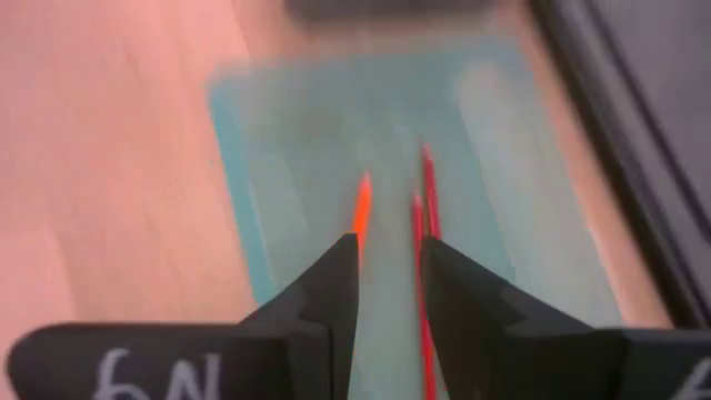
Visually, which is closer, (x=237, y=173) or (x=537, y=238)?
(x=237, y=173)

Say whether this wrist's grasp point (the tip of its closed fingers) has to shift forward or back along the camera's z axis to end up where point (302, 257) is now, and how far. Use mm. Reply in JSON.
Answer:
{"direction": "forward", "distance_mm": 124}

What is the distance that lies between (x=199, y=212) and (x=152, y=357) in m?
0.21

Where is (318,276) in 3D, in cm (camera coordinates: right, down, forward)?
(-0.8, 1.7, 7.7)

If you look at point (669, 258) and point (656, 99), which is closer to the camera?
point (669, 258)

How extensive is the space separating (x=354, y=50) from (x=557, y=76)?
0.18 metres

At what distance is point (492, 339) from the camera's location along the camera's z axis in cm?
6.2

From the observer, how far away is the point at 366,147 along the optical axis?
0.26 meters

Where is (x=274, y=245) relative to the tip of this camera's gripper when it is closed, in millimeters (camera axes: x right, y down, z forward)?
(-61, 12, 122)

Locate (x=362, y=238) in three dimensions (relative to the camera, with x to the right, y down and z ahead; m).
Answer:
(0.006, 0.027, 0.237)

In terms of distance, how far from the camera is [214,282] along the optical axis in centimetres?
22.0

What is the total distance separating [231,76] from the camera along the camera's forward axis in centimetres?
24.8

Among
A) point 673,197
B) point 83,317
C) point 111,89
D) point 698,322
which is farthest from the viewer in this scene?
point 673,197

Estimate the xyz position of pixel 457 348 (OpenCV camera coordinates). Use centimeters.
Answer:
(2.2, 3.3, 7.7)

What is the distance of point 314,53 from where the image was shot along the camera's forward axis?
265 millimetres

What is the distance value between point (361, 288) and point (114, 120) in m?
0.19

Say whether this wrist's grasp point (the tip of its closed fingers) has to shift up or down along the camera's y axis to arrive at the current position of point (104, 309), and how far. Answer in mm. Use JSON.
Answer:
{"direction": "down", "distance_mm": 46}

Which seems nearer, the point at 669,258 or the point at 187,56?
the point at 187,56

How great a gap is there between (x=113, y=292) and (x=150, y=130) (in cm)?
10.1

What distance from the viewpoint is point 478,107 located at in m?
0.28

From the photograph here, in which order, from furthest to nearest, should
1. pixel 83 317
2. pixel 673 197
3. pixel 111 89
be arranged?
pixel 673 197, pixel 111 89, pixel 83 317

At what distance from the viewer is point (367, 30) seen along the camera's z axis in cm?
27.7

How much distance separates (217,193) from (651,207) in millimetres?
330

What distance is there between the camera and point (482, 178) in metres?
0.27

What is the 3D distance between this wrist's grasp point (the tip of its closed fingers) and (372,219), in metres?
0.14

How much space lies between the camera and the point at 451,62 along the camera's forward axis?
11.27 inches

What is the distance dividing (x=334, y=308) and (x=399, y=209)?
0.632 ft
